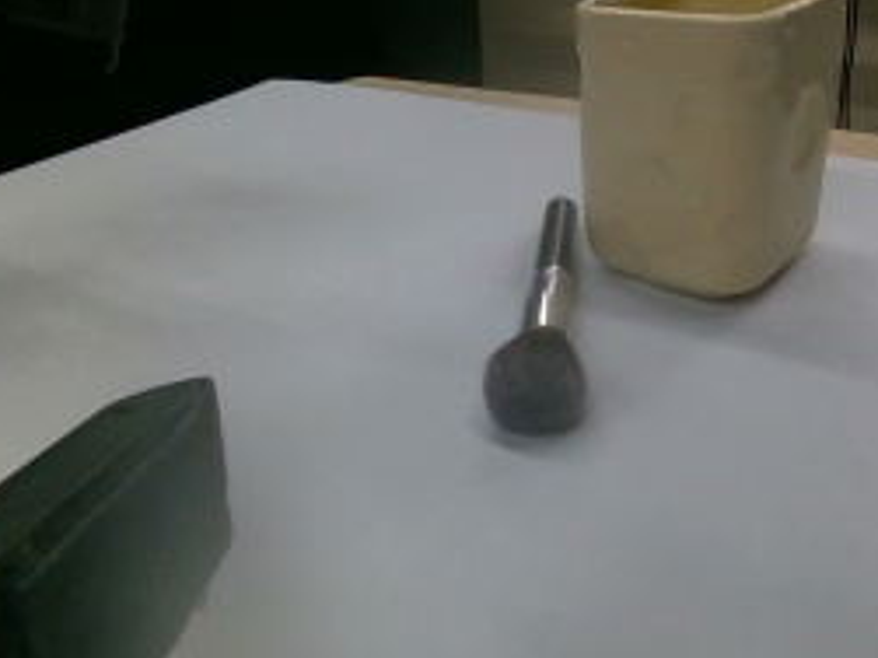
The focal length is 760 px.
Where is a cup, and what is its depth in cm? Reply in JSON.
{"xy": [708, 47], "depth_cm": 24.8}
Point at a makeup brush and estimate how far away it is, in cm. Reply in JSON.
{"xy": [533, 376], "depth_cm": 23.9}
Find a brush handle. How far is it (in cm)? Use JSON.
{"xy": [554, 292], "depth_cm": 29.1}
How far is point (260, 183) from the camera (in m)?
0.467
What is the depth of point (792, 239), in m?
0.308
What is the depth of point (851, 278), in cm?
31.2
